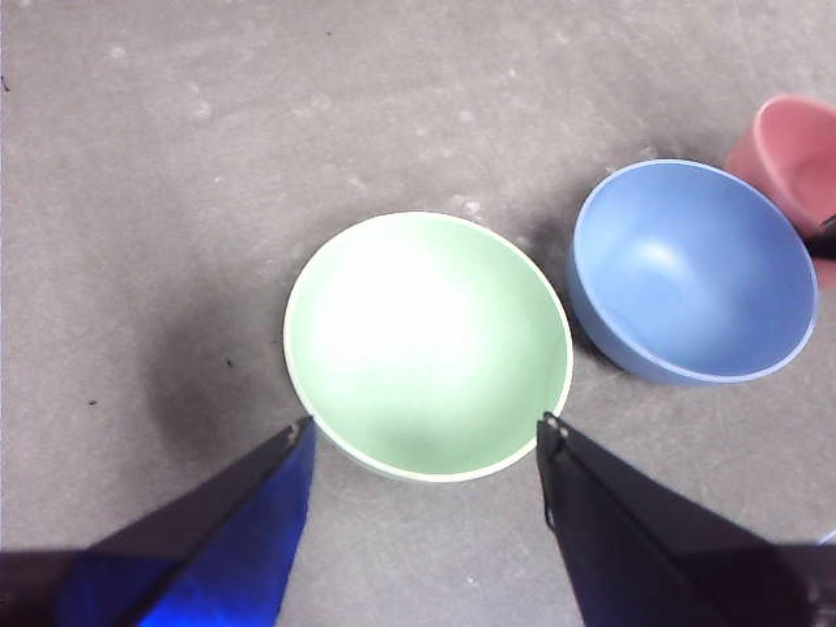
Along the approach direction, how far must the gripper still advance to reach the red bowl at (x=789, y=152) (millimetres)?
333 mm.
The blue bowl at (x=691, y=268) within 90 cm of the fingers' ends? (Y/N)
Y.
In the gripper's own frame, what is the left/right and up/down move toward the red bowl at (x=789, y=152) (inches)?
Right: 10.4 in, up: 1.2 in.
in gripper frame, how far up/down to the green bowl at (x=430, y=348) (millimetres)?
Down: 80 mm.
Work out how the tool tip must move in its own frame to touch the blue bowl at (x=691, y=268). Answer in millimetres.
Right: 190 mm, down: 48 mm, forward: 299 mm.
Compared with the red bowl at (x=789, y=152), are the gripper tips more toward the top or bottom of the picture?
Bottom.
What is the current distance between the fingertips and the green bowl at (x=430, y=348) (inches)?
9.6 in.
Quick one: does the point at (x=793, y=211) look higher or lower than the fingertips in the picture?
Higher.
